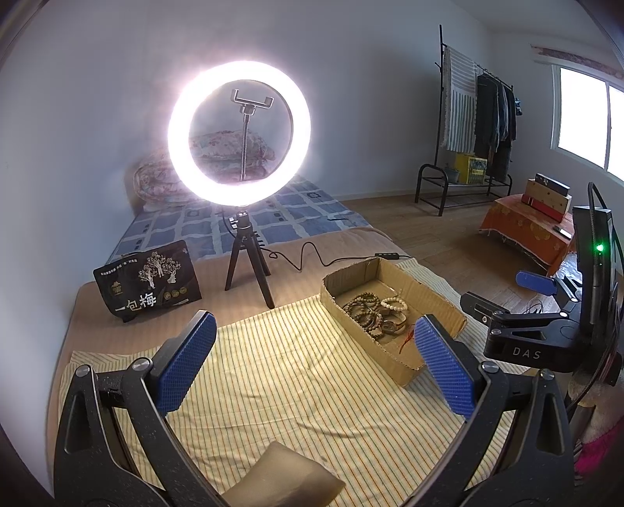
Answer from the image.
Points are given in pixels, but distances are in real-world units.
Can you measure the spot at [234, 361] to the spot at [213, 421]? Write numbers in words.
Twelve centimetres.

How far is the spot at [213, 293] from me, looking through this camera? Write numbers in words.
Fifty-three centimetres.

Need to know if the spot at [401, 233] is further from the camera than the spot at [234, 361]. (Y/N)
Y.

